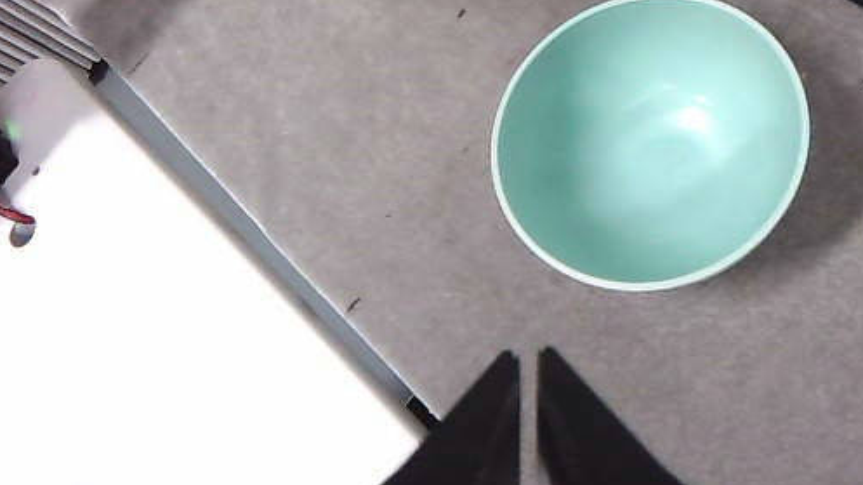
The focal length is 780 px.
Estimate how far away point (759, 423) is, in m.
0.30
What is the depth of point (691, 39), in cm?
31.1
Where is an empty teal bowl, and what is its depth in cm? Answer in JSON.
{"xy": [653, 139], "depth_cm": 34.4}
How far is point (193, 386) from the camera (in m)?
0.39
